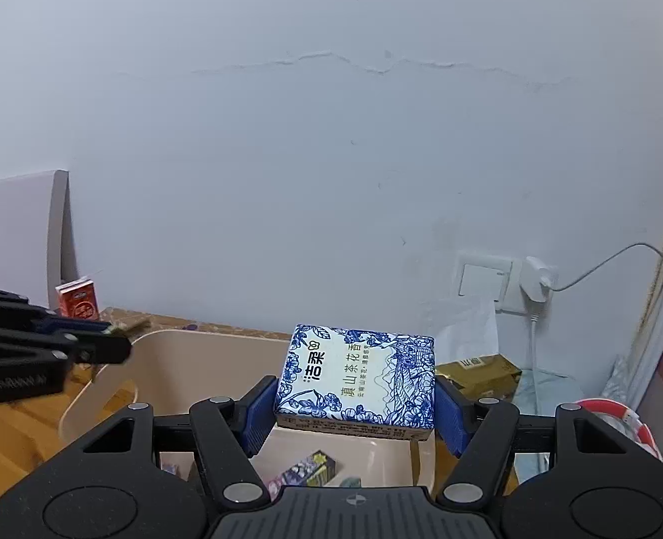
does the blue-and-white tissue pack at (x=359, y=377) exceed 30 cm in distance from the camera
no

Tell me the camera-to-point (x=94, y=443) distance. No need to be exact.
Looks like 7 cm.

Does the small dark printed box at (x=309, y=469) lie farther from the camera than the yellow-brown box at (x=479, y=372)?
no

